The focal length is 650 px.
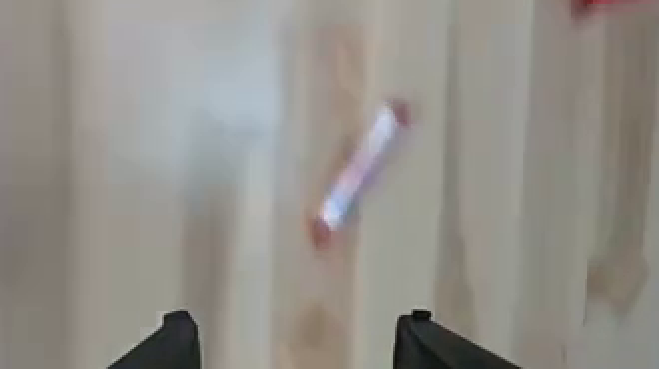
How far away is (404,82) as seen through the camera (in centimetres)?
33.4

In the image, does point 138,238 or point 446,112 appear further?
point 446,112

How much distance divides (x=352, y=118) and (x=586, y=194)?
0.456 feet

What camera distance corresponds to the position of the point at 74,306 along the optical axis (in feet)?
0.927

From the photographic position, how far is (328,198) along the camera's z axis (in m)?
0.321

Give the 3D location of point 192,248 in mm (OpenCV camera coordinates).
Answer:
(-65, 30, 300)

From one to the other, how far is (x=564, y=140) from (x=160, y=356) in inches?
12.51

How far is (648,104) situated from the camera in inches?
14.97

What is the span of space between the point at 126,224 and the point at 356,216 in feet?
0.368

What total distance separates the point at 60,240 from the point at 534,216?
24.2 centimetres

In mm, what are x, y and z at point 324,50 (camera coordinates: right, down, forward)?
(-4, -64, 320)

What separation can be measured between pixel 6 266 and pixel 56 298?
2.6 cm

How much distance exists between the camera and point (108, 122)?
0.287m

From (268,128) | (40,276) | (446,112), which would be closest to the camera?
(40,276)

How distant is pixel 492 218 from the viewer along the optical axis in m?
0.351

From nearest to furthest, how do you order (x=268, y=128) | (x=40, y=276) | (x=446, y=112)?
(x=40, y=276)
(x=268, y=128)
(x=446, y=112)

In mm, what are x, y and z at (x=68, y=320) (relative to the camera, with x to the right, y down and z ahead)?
(-120, 62, 282)

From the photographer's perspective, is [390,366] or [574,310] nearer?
[390,366]

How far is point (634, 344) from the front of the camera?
38.2 cm

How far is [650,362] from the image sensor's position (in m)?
0.386

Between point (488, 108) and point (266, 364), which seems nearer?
point (266, 364)

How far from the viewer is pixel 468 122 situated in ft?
1.133

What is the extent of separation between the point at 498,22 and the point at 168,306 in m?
0.219
